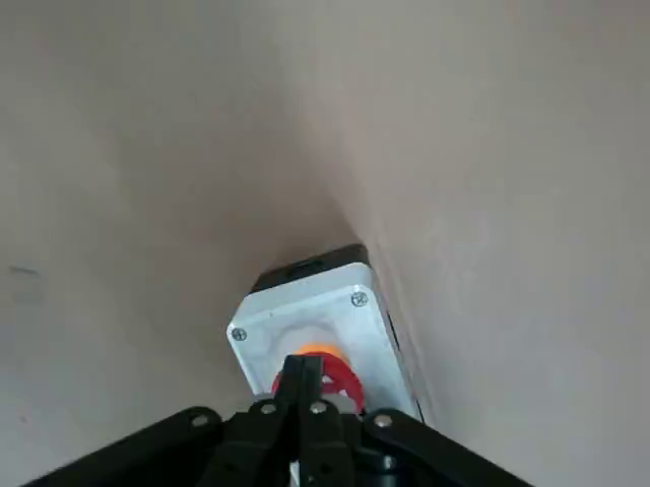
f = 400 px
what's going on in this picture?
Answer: a black gripper is right over a white and black box with a round red button on it, set against a plain pale background.
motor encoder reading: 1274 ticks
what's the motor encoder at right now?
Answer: 1274 ticks
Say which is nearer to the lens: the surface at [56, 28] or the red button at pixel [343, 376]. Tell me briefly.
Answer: The nearer one is the red button at pixel [343, 376].
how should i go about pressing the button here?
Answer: push straight down on its middle, gently
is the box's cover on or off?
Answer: on, with screws in it
